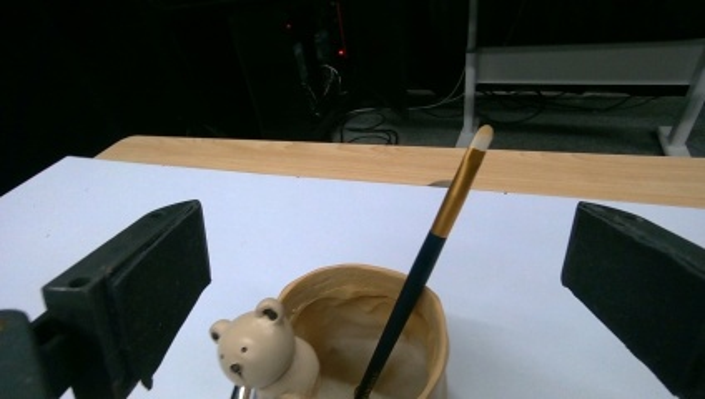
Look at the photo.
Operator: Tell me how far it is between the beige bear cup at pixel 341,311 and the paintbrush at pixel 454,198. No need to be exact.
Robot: 0.09 metres
